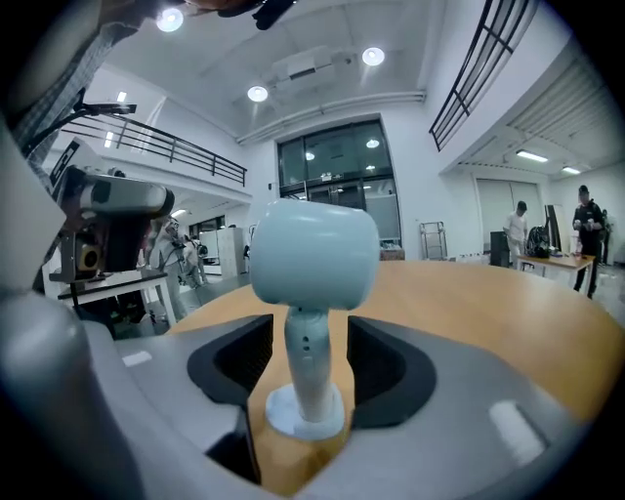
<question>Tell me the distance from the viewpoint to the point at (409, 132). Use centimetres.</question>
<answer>256.0 centimetres</answer>
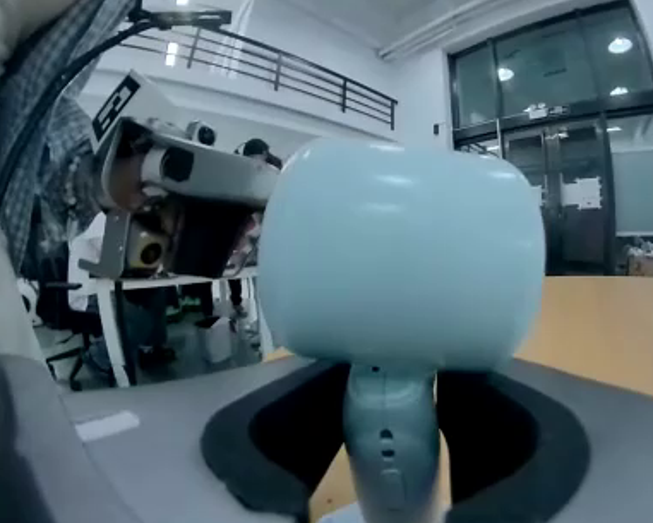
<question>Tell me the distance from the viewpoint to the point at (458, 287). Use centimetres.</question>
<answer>15.1 centimetres</answer>
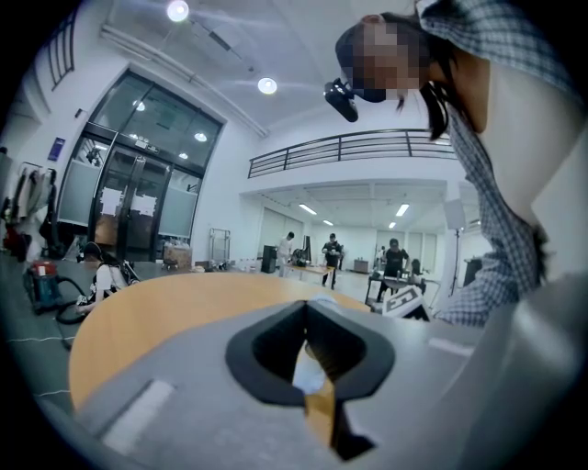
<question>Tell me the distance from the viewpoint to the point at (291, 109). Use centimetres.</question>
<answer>286.3 centimetres</answer>
